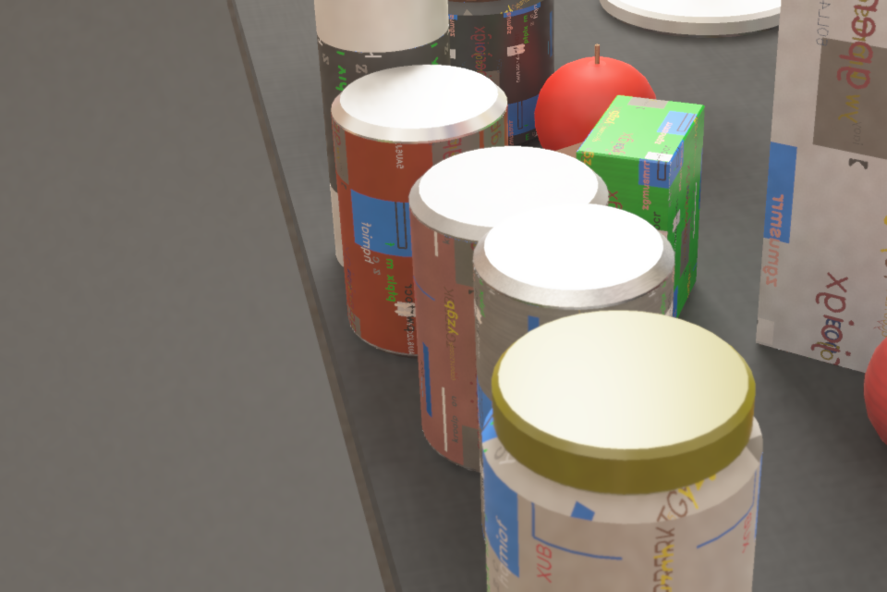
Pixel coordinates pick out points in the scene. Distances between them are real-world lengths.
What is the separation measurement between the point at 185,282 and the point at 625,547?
210.1cm

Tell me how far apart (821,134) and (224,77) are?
2656mm

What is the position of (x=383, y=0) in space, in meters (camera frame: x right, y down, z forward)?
(-0.026, -0.127, 0.666)

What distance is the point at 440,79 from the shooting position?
663 millimetres

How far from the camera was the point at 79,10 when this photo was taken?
11.642 ft

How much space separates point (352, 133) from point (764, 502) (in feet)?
0.716

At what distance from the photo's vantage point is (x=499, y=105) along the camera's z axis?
2.102 feet

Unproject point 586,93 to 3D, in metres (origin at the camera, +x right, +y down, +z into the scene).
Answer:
(0.072, -0.102, 0.786)

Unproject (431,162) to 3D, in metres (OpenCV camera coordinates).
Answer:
(-0.005, -0.054, 0.624)

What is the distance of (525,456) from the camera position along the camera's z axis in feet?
1.335

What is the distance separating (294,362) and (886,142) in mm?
1692

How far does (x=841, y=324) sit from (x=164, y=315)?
5.962 feet

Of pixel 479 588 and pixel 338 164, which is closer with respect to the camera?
pixel 479 588

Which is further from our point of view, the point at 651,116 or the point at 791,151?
the point at 651,116

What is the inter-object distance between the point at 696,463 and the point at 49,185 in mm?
2508

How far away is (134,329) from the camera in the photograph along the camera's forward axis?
2.334m

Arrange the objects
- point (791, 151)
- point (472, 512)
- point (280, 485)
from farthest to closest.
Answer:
point (280, 485)
point (791, 151)
point (472, 512)

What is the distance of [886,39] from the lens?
0.580m

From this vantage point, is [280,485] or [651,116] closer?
[651,116]

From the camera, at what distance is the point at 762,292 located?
0.662 meters

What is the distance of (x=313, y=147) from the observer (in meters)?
0.868

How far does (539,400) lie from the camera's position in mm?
412

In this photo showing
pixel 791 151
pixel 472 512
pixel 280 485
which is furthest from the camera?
pixel 280 485
